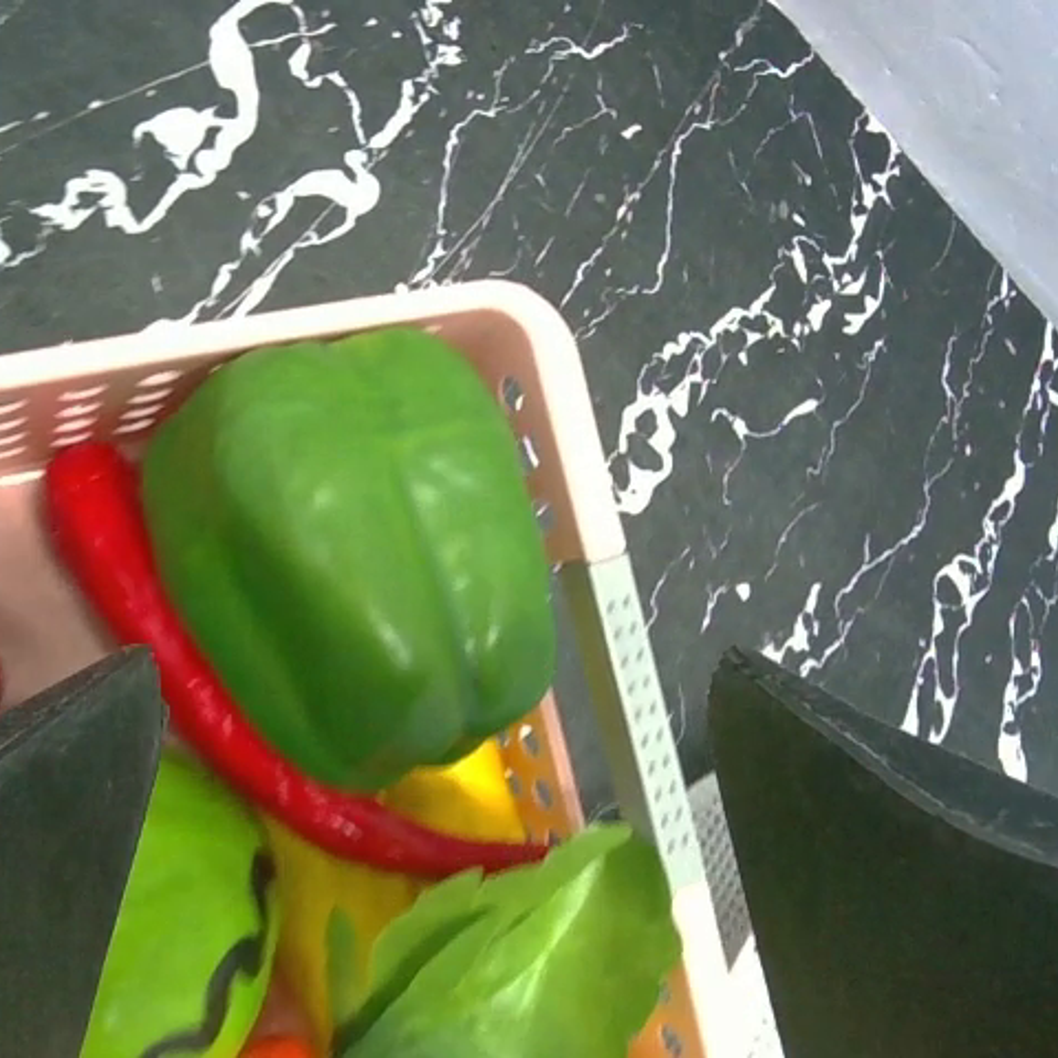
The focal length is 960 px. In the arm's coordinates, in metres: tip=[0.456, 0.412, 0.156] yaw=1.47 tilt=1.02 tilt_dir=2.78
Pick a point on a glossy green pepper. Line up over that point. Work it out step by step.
Glossy green pepper: pixel (355, 574)
Spot straight below the gripper: (373, 656)
Offset right in the picture ≈ -0.003 m
Offset up in the picture ≈ 0.015 m
Picture right, in the arm's axes = (cos(yaw), sin(yaw)) = (cos(1.47), sin(1.47)) = (0.101, 0.995)
Picture up, in the arm's axes = (-sin(yaw), cos(yaw)) = (-0.995, 0.101)
Move = offset right × picture right + offset up × picture up = -0.003 × (0.101, 0.995) + 0.015 × (-0.995, 0.101) = (-0.015, -0.001) m
Target = tip + move = (0.456, 0.412) + (-0.015, -0.001) = (0.441, 0.411) m
Distance to move = √((-0.015)² + (-0.001)²) = 0.015 m
Already lined up (within 0.02 m)? 0.015 < 0.02, so yes
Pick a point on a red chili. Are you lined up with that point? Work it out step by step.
Red chili: pixel (349, 825)
Spot straight below the gripper: (373, 656)
Offset right in the picture ≈ 0.007 m, after correcting for the viewing angle (in raw pixels, the point is left of the landing spot)
Offset up in the picture ≈ -0.038 m
Picture right, in the arm's axes = (cos(yaw), sin(yaw)) = (cos(1.47), sin(1.47)) = (0.101, 0.995)
Picture up, in the arm's axes = (-sin(yaw), cos(yaw)) = (-0.995, 0.101)
Move = offset right × picture right + offset up × picture up = 0.007 × (0.101, 0.995) + (-0.038) × (-0.995, 0.101) = (0.039, 0.003) m
Target = tip + move = (0.456, 0.412) + (0.039, 0.003) = (0.495, 0.415) m
Distance to move = √(0.039² + 0.003²) = 0.039 m
Lined up (within 0.02 m)? 0.039 ≥ 0.02, so no
